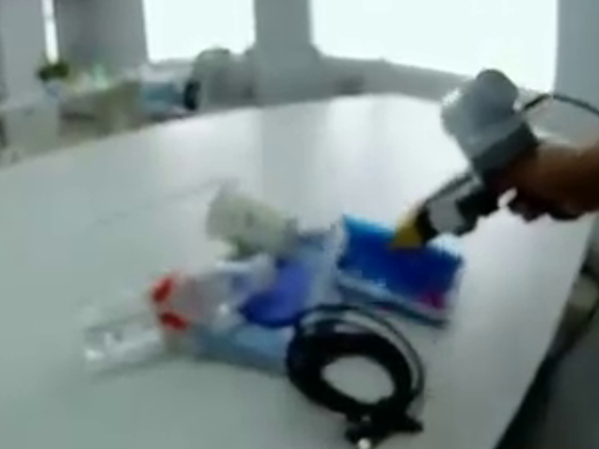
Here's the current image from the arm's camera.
closer to camera: the spot at (414, 2) or the spot at (426, 378)? Tell me briefly. Answer: The spot at (426, 378), by the look of it.
So how far away from us is the spot at (331, 8) in this picture? Tell me briefly. Answer: Roughly 111.9 inches from the viewpoint.
Give me the range from the camera to the spot at (164, 2). Tell me briefly. Answer: Approximately 158.3 inches.
Where along the depth axis is the spot at (393, 382), counting from the camera? Tell me briefly. Answer: 12.3 inches from the camera.
i need the depth for the spot at (508, 142)
Tell me briefly. Answer: Depth: 12.2 inches.
